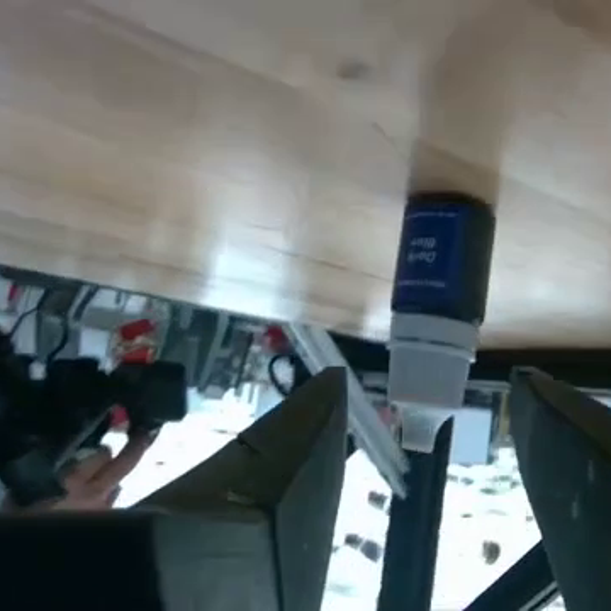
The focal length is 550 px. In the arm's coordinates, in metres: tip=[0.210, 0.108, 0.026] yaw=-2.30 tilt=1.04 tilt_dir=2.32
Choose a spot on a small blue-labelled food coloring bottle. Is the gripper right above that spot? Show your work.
Small blue-labelled food coloring bottle: pixel (445, 260)
Spot straight below the gripper: (440, 396)
Error right in the picture ≈ -0.004 m
Error up in the picture ≈ 0.010 m
Picture right, in the arm's axes = (cos(yaw), sin(yaw)) = (cos(-2.30), sin(-2.30)) = (-0.666, -0.746)
Picture up, in the arm's axes = (-sin(yaw), cos(yaw)) = (0.746, -0.666)
Move = error right × picture right + error up × picture up = -0.004 × (-0.666, -0.746) + 0.010 × (0.746, -0.666) = (0.010, -0.004) m
Target = tip + move = (0.210, 0.108) + (0.010, -0.004) = (0.220, 0.104) m
Distance to move = √(0.010² + (-0.004)²) = 0.011 m
Lined up (within 0.02 m)? 0.011 < 0.02, so yes
